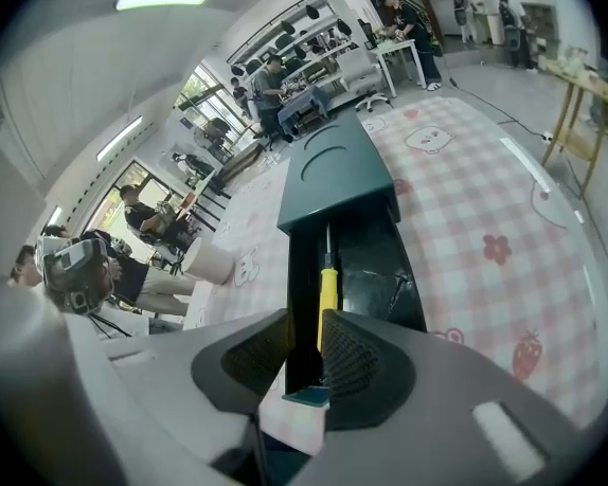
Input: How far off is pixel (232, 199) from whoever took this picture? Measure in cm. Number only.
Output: 59.7
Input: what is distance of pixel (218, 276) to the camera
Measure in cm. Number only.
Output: 33.4
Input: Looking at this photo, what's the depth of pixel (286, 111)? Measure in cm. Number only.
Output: 194.2
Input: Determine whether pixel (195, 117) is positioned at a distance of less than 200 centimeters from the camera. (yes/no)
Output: no
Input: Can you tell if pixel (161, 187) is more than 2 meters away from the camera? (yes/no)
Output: yes
